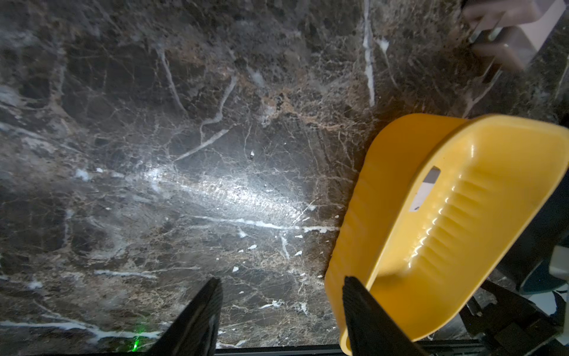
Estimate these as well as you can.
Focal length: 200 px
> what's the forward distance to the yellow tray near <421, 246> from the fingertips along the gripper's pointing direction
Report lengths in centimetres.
13.3 centimetres
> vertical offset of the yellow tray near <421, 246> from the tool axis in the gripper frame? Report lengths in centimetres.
11.2 centimetres down
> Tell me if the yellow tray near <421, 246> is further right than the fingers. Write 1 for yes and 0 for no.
1
